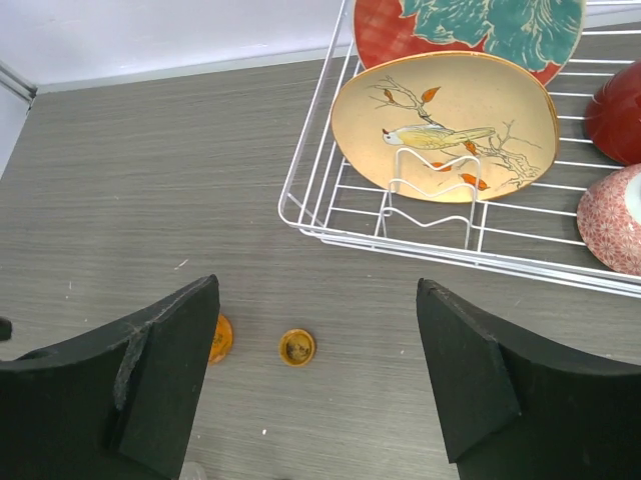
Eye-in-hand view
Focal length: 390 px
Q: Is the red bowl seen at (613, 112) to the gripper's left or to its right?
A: My answer: right.
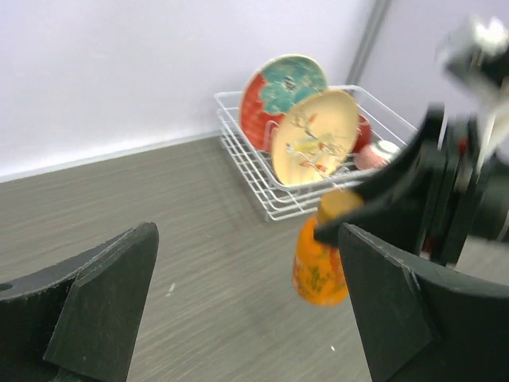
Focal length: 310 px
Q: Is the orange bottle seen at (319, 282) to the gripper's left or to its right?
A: My answer: right.
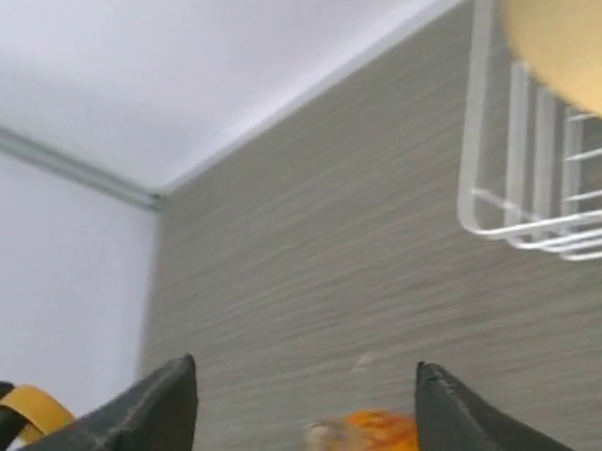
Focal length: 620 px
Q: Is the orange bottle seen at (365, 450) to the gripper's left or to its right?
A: My answer: right.
